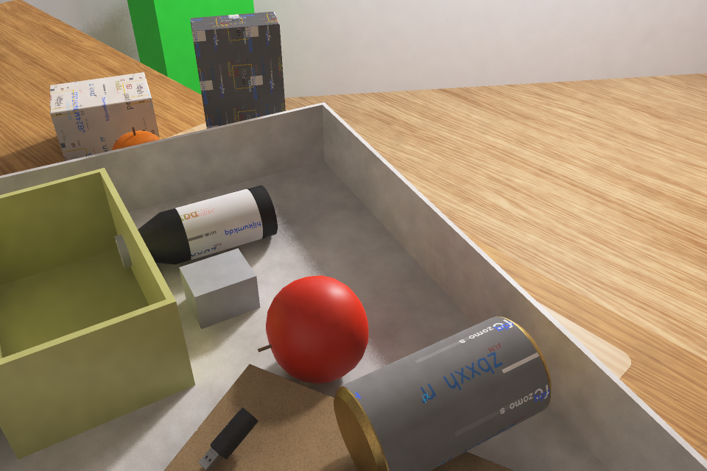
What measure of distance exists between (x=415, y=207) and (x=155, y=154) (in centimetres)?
27.2

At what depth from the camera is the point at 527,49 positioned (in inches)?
118.40

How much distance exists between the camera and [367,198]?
2.216 ft

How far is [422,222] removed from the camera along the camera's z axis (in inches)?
22.85

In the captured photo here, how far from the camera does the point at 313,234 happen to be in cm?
64.5

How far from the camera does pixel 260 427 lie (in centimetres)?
42.7

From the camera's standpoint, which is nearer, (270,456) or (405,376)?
(405,376)

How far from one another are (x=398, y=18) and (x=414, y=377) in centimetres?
267.3

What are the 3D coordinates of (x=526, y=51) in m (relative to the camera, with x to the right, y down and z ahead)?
(0.810, -0.858, 3.014)

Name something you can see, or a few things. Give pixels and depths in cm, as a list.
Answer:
- plug [228,438]: 40.1 cm
- block [220,288]: 52.8 cm

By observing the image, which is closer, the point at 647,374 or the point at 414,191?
the point at 647,374

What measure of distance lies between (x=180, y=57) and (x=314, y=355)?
79.75 inches

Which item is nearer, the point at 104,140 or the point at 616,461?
the point at 616,461

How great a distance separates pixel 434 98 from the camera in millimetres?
2982

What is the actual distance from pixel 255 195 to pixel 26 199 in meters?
0.196

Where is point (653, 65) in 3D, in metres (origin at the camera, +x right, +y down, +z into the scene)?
(1.465, -0.832, 3.149)

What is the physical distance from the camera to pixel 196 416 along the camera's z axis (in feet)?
1.553

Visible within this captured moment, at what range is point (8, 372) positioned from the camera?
403 millimetres
